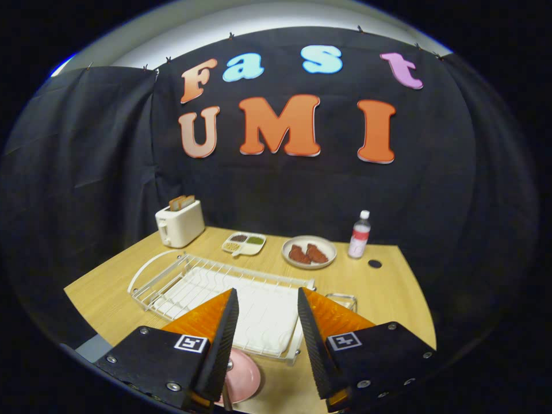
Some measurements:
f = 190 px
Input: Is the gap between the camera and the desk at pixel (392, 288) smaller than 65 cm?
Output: Yes.
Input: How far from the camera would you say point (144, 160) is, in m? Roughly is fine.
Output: Around 0.88 m.
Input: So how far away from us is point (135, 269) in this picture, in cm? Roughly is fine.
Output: Around 48 cm.
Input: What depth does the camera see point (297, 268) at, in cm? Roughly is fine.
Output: Around 57 cm.
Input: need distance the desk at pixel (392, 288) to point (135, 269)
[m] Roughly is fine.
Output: Around 0.84 m.
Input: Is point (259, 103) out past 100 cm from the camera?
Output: No.
